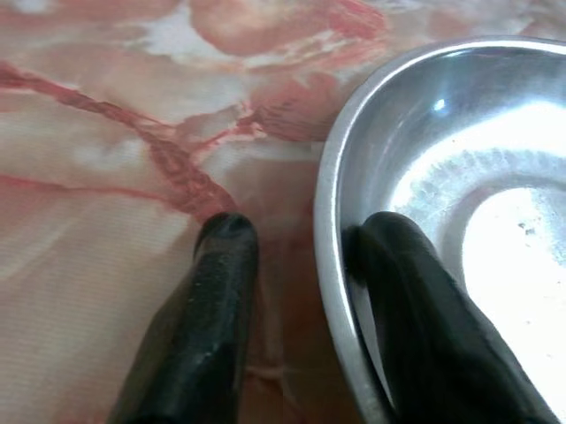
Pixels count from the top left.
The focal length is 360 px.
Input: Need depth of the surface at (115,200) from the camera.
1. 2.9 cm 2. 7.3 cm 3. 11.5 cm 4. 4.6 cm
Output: 3.
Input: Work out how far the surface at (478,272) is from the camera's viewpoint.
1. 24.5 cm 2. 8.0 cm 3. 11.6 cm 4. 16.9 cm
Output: 3.
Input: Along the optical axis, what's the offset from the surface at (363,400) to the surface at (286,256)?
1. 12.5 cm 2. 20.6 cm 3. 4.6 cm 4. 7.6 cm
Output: 3.
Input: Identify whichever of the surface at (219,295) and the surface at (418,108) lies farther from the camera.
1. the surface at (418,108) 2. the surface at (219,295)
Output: 1.
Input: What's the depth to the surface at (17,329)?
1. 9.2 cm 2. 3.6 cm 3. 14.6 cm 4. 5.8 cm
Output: 1.
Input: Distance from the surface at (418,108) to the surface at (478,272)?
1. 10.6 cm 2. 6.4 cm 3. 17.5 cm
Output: 2.
